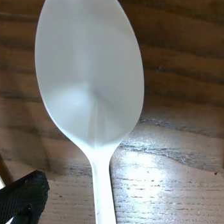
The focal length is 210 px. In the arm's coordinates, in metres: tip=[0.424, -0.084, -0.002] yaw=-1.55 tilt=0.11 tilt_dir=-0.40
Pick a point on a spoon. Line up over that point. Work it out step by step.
Spoon: pixel (89, 77)
Where the gripper would land: (133, 173)
Gap right in the picture: about -0.016 m
Gap up in the picture: about 0.049 m
Picture right, in the arm's axes = (cos(yaw), sin(yaw)) = (cos(-1.55), sin(-1.55)) = (0.021, -1.000)
Picture up, in the arm's axes = (-sin(yaw), cos(yaw)) = (1.000, 0.021)
Move = gap right * picture right + gap up * picture up = -0.016 * (0.021, -1.000) + 0.049 * (1.000, 0.021) = (0.049, 0.017) m
Goal = tip + move = (0.424, -0.084) + (0.049, 0.017) = (0.473, -0.067) m
Length of the move = sqrt(0.049^2 + 0.017^2) = 0.052 m
Lined up before the move (within 0.02 m)? 0.052 >= 0.02, so no
